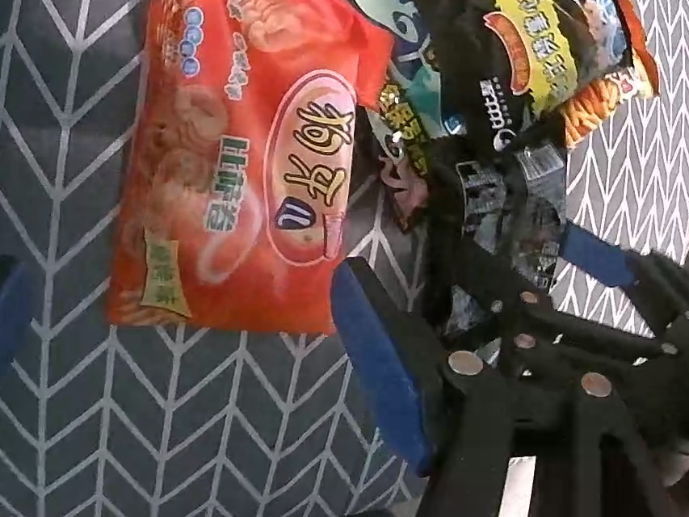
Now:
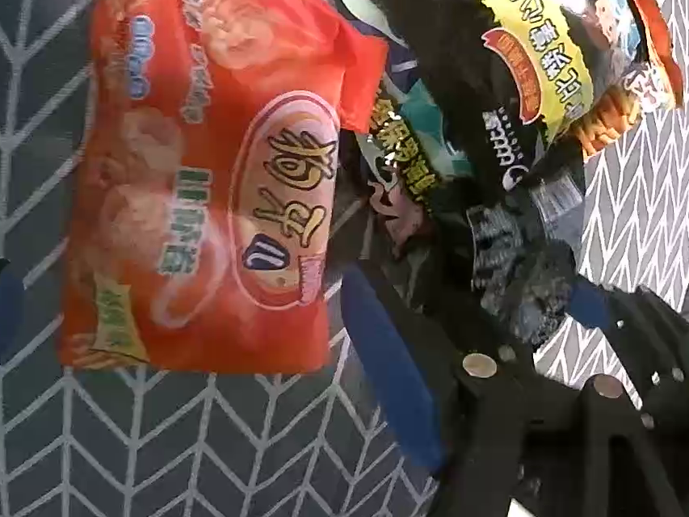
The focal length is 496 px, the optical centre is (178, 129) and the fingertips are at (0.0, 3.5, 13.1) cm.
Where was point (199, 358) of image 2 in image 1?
[235, 314]
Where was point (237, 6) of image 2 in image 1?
[271, 1]
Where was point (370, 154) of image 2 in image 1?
[380, 132]
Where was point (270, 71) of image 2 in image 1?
[298, 54]
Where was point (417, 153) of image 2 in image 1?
[419, 132]
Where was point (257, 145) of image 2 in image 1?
[288, 117]
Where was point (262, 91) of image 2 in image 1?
[292, 71]
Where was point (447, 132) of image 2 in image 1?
[444, 111]
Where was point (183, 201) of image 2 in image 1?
[226, 165]
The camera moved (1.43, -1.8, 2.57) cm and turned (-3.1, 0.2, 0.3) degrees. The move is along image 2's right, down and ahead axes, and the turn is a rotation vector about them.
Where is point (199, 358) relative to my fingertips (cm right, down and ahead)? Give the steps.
Match in image 1: (235, 314)
Lens distortion: too large to triangulate
Depth by eye ≈ 15.9 cm
Right of the camera ≈ 0.7 cm
Down from the camera ≈ 7.9 cm
From the fingertips = (right, down, depth) - fingertips = (0.7, 7.9, 15.9) - (0.0, 3.5, 13.1) = (0.7, 4.4, 2.8) cm
Between the fingers? no
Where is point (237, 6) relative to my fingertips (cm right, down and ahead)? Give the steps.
Match in image 1: (271, 1)
Lens distortion: too large to triangulate
Depth by eye ≈ 13.3 cm
Right of the camera = (x - centre x) × depth / focal length = (237 - 178) × 13.3 / 496 = 1.6 cm
Down from the camera = (y - centre y) × depth / focal length = (6 - 129) × 13.3 / 496 = -3.3 cm
From the fingertips = (right, down, depth) - fingertips = (1.6, -3.3, 13.3) - (0.0, 3.5, 13.1) = (1.6, -6.8, 0.2) cm
Between the fingers? no
